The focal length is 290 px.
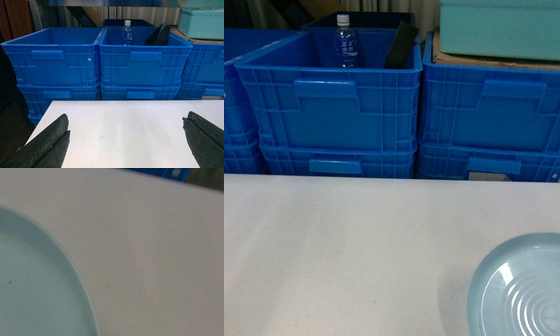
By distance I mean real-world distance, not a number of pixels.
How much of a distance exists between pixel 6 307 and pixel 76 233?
0.528 feet

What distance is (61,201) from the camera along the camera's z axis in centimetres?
30.9

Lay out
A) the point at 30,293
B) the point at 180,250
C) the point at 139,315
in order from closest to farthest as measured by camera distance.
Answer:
1. the point at 30,293
2. the point at 139,315
3. the point at 180,250

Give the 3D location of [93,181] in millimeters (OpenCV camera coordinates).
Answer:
(-23, -82, 342)

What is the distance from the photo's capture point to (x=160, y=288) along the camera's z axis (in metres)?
0.259

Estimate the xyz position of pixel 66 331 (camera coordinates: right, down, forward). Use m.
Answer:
(-0.019, 0.033, 0.114)

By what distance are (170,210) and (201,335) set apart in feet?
0.494

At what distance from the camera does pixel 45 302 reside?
0.124 meters

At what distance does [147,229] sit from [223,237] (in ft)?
0.273

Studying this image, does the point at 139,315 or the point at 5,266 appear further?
the point at 139,315

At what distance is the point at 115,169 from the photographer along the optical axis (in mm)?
366

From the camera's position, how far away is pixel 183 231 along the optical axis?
319mm

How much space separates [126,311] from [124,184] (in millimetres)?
172

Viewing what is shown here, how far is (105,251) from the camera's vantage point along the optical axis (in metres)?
0.273

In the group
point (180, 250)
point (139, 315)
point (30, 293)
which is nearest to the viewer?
point (30, 293)

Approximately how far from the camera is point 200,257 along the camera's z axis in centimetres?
29.8

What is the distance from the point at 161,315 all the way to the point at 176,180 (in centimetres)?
23.9

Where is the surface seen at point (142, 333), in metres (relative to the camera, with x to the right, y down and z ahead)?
(0.024, 0.064, 0.224)

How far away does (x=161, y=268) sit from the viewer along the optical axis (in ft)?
0.904

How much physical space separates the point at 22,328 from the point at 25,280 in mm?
23

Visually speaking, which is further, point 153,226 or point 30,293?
point 153,226

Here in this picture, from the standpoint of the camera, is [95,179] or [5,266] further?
[95,179]

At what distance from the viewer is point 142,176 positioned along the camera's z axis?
1.211 feet
